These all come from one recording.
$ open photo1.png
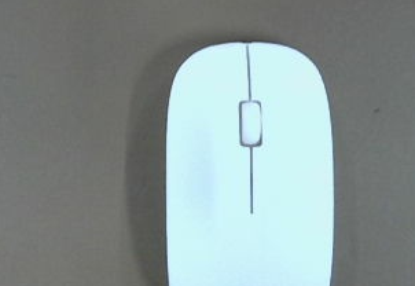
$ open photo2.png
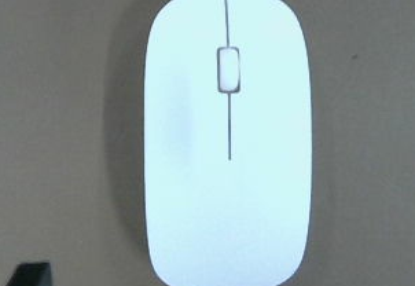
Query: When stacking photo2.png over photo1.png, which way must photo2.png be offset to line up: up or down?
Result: down
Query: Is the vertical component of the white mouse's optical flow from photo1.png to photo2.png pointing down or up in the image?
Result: up
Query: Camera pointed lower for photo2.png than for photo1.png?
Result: yes
